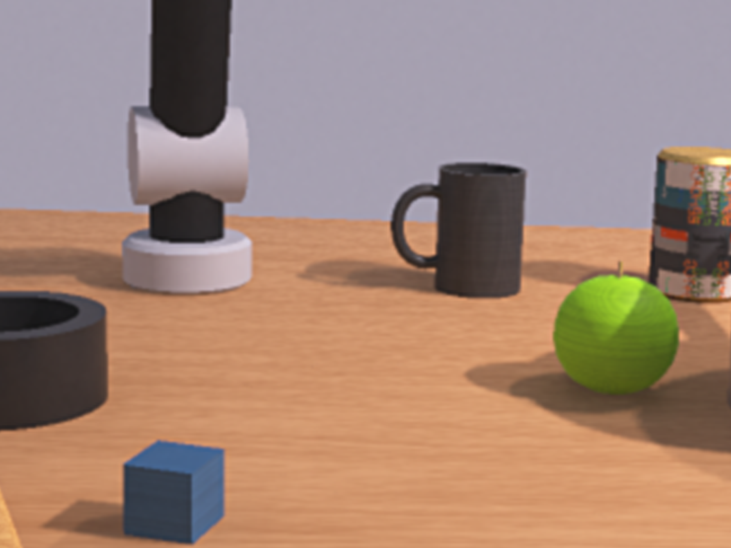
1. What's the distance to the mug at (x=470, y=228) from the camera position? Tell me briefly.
In camera coordinates, the mug at (x=470, y=228) has a depth of 98.1 centimeters.
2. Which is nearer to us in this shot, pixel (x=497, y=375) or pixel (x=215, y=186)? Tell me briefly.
Out of pixel (x=497, y=375) and pixel (x=215, y=186), closest to the camera is pixel (x=497, y=375).
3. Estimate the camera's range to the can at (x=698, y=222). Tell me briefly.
The z-distance from the camera to the can at (x=698, y=222) is 97.7 centimeters.
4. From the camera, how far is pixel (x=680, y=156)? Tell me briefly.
The range from the camera to pixel (x=680, y=156) is 97.9 centimeters.
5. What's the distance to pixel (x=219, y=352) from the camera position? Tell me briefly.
Measured from the camera, pixel (x=219, y=352) is 84.2 centimeters away.
